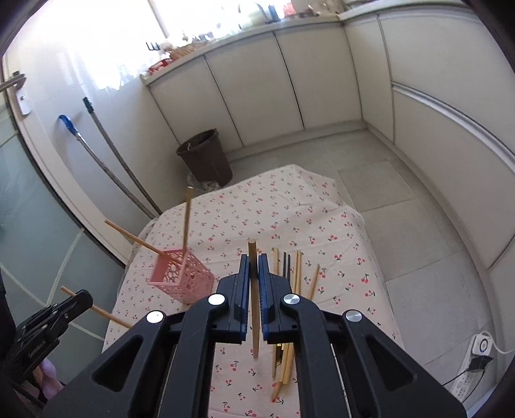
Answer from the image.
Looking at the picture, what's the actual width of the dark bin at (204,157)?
21.6 cm.
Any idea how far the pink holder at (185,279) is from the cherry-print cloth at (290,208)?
27.1 cm.
